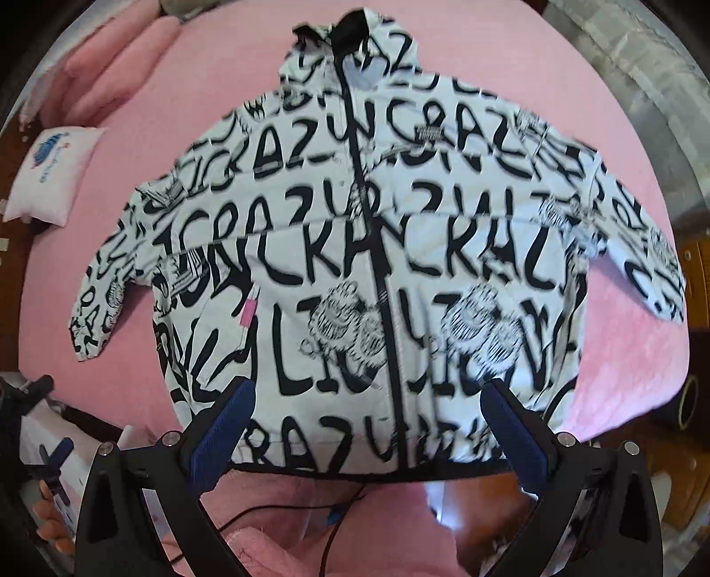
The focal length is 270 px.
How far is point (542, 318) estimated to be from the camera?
27.7 centimetres

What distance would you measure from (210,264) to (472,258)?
352 millimetres

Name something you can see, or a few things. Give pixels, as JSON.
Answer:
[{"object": "white hooded jacket", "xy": [368, 249]}, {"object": "white cushion", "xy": [49, 173]}, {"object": "pink bed", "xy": [187, 111]}, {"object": "black cable", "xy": [293, 507]}]

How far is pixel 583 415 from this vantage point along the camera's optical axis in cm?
27.0

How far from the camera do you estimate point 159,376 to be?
349 millimetres

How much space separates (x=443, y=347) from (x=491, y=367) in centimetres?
6.3

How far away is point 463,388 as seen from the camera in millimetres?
276

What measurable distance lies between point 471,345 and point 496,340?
0.102 ft

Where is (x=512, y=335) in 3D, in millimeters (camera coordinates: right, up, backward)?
(172, -35, -276)

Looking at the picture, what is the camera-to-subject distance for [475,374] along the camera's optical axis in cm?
27.6

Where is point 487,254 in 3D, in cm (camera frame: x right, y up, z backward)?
(14.8, 5.9, -29.5)

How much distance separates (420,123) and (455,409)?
1.278 feet

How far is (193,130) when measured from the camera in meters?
0.420

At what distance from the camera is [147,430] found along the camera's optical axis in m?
0.335

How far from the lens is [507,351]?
274 millimetres
